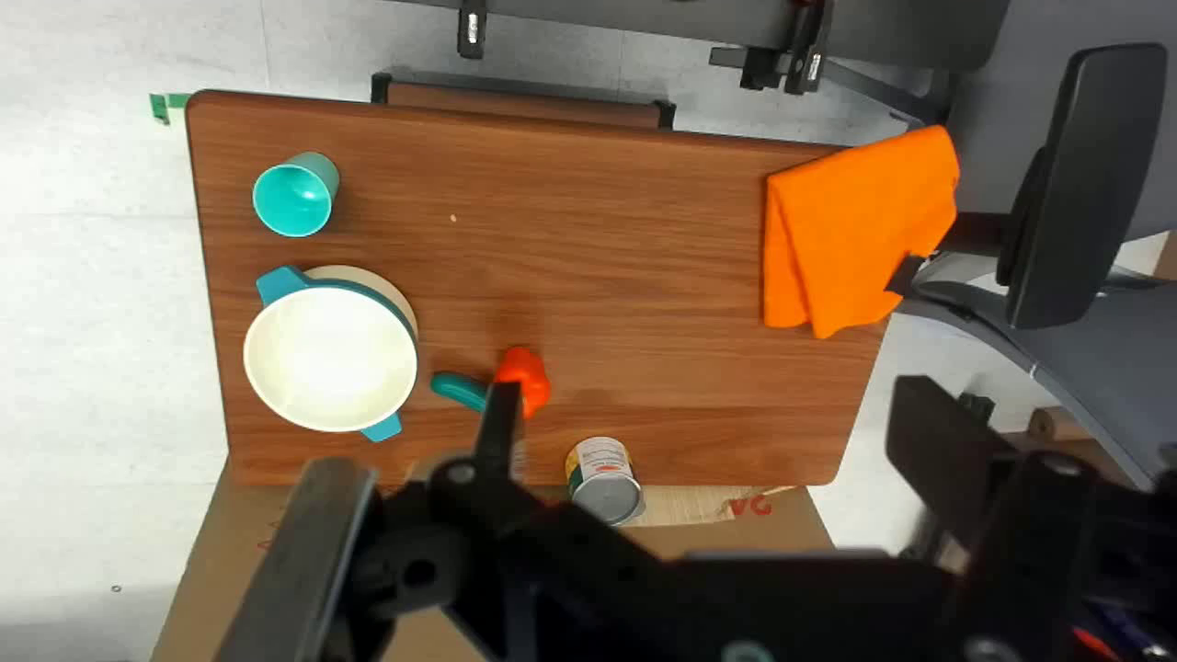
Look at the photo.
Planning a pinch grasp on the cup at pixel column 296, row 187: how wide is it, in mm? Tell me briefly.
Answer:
The real-world width of the cup at pixel column 296, row 187 is close to 57 mm.
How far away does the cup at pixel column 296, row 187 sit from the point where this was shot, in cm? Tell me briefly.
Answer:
The cup at pixel column 296, row 187 appears at a camera distance of 46.2 cm.
